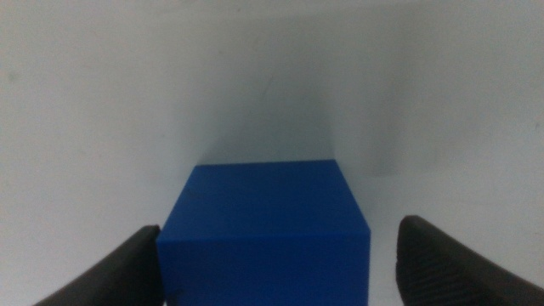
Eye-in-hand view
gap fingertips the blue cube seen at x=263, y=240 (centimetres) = 2.0
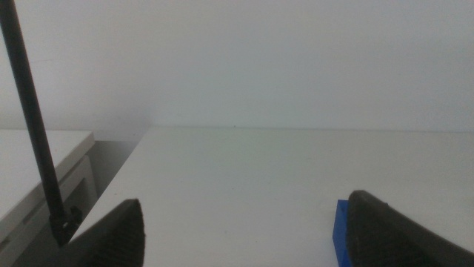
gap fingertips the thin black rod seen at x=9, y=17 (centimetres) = 38.7
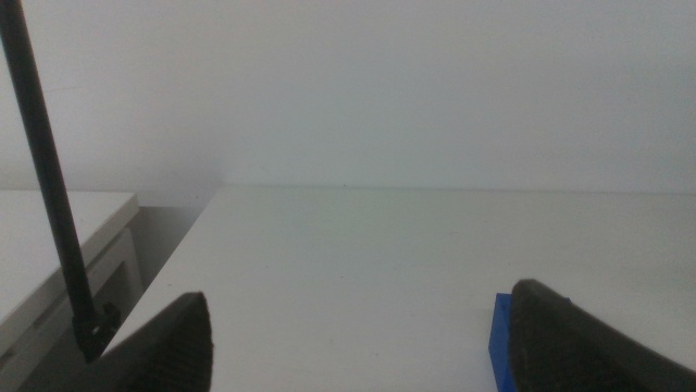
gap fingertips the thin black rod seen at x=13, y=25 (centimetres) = 38.9
